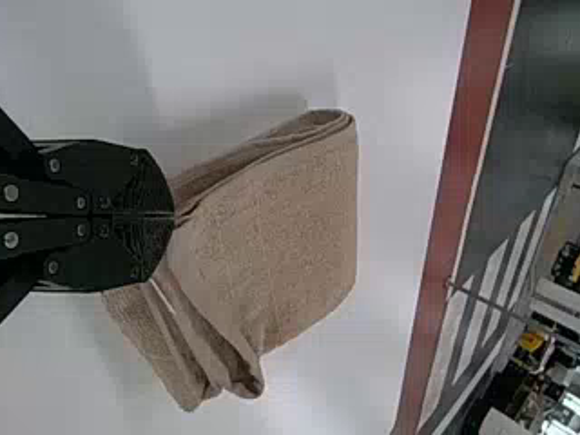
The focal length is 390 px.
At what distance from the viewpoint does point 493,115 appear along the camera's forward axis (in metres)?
2.84

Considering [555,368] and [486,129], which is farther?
[555,368]

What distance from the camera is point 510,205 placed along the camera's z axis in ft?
13.67

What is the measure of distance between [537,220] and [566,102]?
1907 mm

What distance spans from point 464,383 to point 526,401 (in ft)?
11.12

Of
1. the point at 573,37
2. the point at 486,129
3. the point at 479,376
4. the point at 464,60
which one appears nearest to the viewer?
the point at 464,60

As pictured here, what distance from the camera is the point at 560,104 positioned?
420.5cm

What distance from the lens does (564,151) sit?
17.169ft

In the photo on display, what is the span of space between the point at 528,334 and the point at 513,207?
5.18 m

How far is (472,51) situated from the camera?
2.22 m

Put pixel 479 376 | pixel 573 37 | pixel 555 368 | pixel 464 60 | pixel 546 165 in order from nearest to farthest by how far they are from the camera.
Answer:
pixel 464 60 < pixel 573 37 < pixel 546 165 < pixel 479 376 < pixel 555 368

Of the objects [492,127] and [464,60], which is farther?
[492,127]

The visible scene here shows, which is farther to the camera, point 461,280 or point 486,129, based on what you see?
point 461,280

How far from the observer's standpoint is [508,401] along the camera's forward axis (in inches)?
311.69

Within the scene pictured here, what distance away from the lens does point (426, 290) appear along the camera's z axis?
3.18m

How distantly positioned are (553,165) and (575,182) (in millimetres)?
1360

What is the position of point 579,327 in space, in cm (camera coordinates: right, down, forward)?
(481.9, 183.0, 630.0)

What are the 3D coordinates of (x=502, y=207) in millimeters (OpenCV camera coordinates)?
(2218, -104, 3982)

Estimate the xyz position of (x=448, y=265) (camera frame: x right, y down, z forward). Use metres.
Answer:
(1.378, 0.417, 3.350)

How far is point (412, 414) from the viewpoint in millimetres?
4395

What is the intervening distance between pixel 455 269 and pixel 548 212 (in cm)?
352.8

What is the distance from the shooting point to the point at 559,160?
17.067 feet

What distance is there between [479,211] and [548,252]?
4.84m
